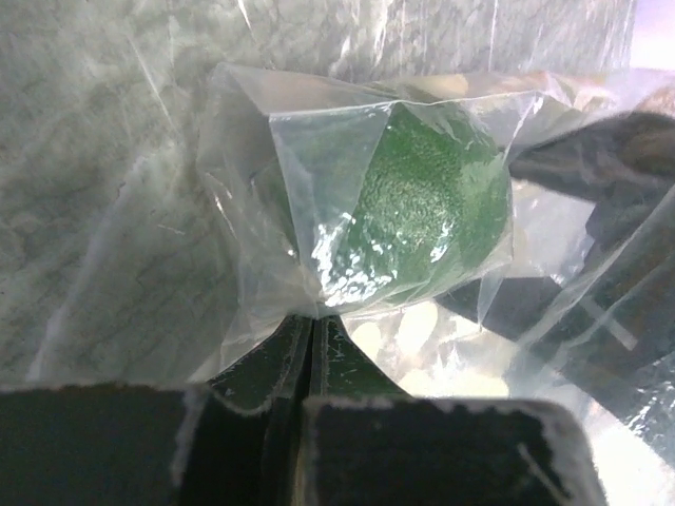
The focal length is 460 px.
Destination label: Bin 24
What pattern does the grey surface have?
It has a mottled, marble-like pattern.

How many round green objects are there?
One

From where this photo was taken, how far away is the green ball located at 417,199?
12.6 cm.

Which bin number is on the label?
The label says bin 24.

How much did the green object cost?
Can't tell from the photo.

Distance of pixel 230,396 from camera < 4 cm? (yes/no)
No.

